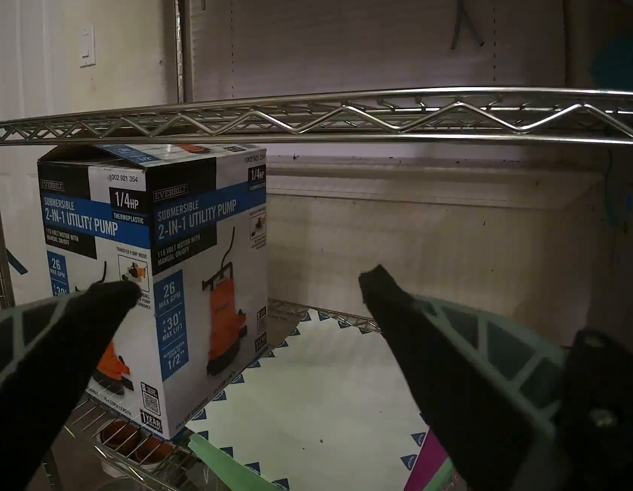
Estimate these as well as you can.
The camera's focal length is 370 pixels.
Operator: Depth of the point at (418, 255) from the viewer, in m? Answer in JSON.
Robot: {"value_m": 0.759}
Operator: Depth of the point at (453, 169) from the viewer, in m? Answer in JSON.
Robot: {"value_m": 0.696}
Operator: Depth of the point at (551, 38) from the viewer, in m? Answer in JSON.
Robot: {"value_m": 0.611}
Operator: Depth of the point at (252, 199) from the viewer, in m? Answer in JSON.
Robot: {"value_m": 0.514}
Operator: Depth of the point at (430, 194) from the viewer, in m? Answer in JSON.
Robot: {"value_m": 0.720}
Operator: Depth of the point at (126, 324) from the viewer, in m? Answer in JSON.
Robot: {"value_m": 0.385}
